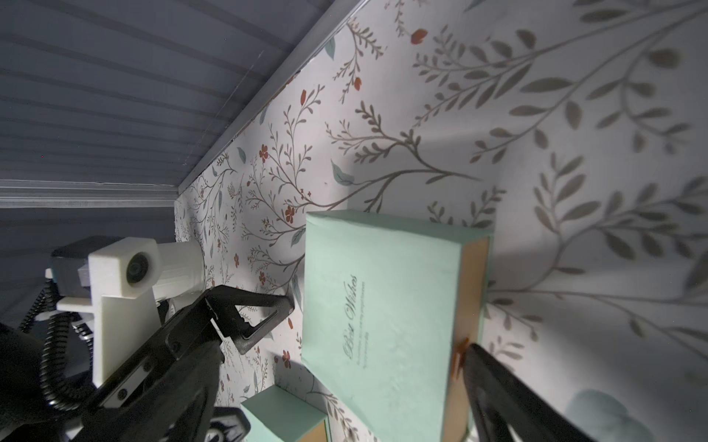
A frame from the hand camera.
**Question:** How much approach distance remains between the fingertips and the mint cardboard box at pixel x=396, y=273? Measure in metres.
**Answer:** 0.015 m.

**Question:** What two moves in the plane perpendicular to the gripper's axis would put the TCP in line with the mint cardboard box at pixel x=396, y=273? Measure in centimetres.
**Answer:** 2.0 cm to the right; 2.6 cm up.

